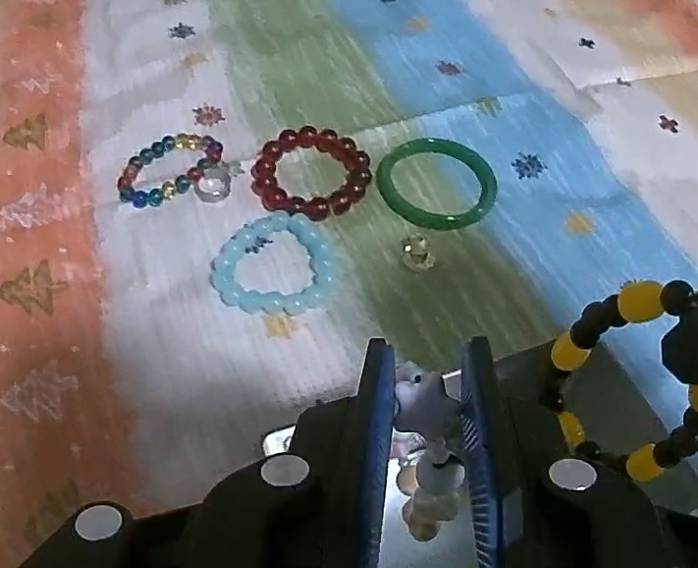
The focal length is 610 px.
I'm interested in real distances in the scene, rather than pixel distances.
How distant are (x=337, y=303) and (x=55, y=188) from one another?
199 millimetres

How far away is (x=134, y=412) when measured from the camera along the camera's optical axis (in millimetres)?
269

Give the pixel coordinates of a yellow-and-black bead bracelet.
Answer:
[623,380]

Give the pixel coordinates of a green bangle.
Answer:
(437, 186)

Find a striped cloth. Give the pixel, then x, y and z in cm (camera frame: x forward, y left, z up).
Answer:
(614, 115), at (42.3, -20.5, 12.9)

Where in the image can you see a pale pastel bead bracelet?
(424, 439)

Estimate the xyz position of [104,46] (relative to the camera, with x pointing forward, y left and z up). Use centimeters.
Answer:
(44.2, 20.7, 18.7)

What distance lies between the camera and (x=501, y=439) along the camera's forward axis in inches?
3.43

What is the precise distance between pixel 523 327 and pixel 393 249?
0.280 feet

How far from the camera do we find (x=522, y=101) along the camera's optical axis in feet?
1.39

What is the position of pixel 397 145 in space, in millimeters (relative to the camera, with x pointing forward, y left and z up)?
(392, -31, 91)

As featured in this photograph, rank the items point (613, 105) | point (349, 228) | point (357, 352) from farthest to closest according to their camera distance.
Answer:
point (613, 105), point (349, 228), point (357, 352)

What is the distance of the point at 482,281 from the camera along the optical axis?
1.086 feet

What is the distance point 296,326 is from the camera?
0.31 metres

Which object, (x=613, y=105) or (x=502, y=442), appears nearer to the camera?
(x=502, y=442)

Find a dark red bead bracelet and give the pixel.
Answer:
(311,176)

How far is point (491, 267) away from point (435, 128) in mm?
122

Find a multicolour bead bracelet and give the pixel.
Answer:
[172, 169]

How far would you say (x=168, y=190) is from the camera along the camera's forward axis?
356 millimetres

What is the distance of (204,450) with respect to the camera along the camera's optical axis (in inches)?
10.32

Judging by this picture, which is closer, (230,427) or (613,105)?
(230,427)

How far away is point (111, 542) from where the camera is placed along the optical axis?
0.231 feet
